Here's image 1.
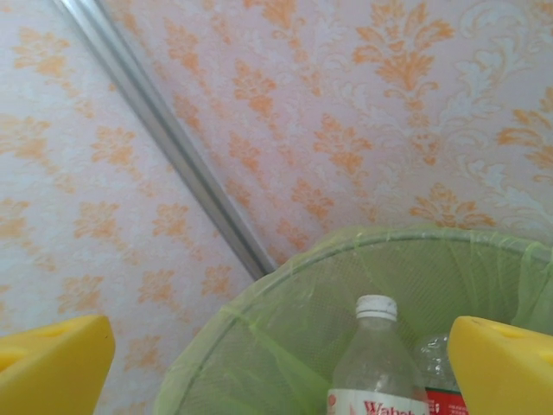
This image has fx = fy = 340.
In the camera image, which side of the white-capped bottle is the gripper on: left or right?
left
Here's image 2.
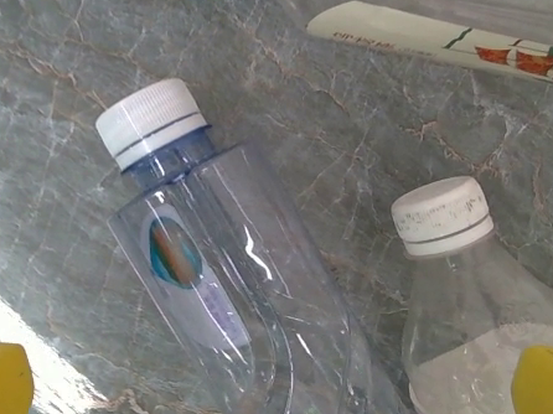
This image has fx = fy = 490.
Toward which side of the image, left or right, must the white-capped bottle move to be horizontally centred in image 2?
left
